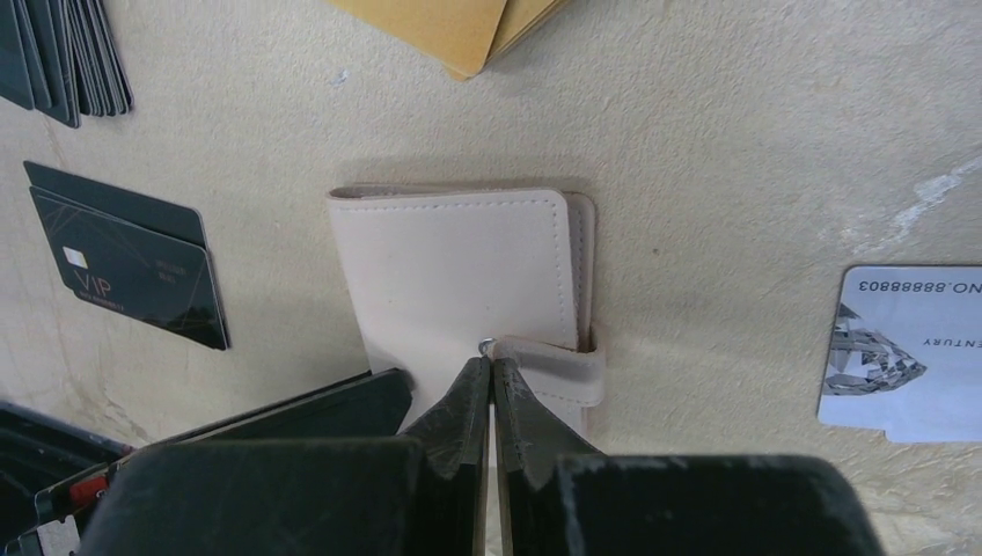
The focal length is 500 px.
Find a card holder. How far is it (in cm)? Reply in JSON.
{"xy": [468, 261], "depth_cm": 14.7}
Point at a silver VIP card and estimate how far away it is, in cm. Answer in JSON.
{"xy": [901, 385], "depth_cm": 13.7}
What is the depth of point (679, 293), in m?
0.14
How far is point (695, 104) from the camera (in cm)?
11.9
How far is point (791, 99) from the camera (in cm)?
11.2
